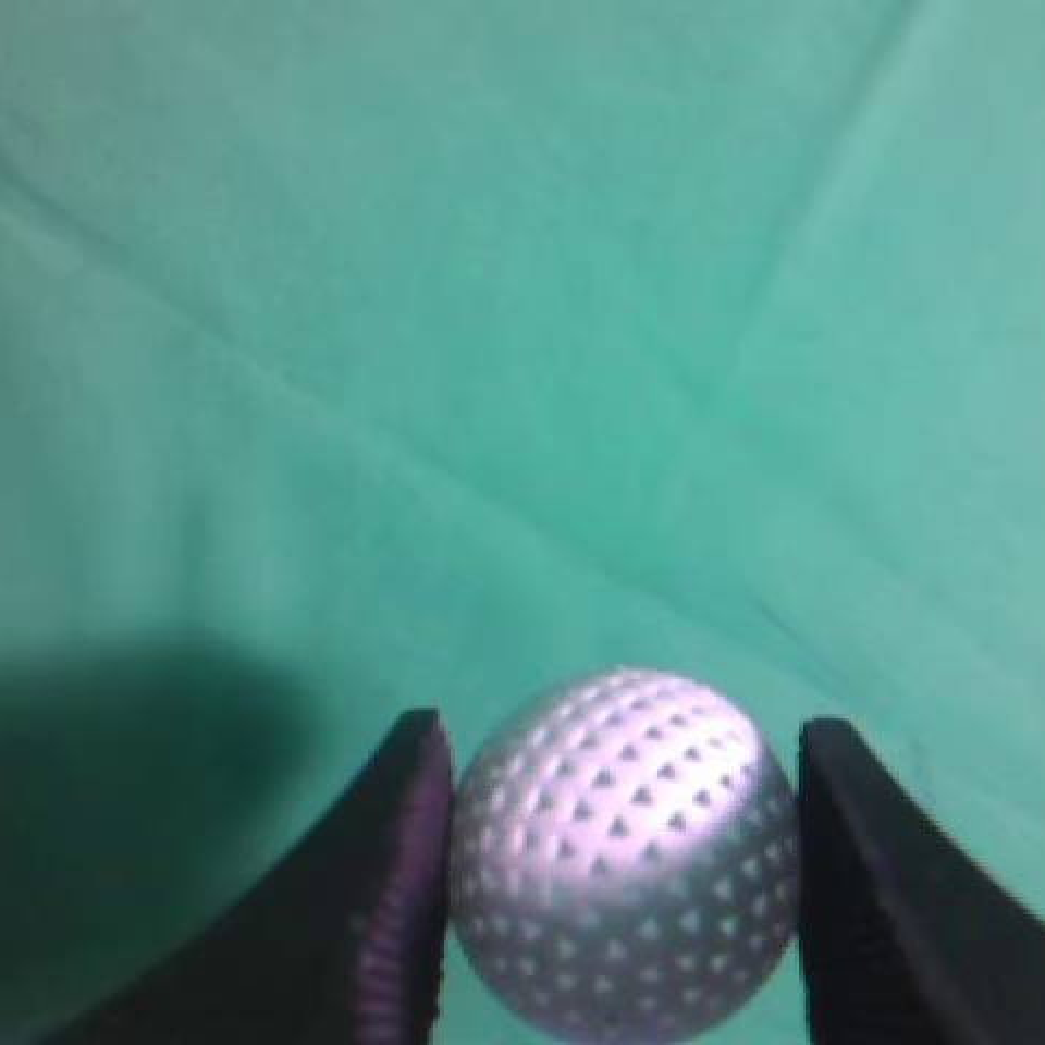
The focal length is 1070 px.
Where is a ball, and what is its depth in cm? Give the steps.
Position in the image: (625, 871)
Endpoints: (451, 856), (797, 856)
Span in the image = 797 - 451 = 346 px
True span: about 3.4 cm
Distance = focal length * true span / span in the image = 1070 * 3.4 / 346 = 10.5 cm
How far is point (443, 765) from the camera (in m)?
0.105
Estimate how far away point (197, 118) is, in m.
0.236
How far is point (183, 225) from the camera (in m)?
0.236
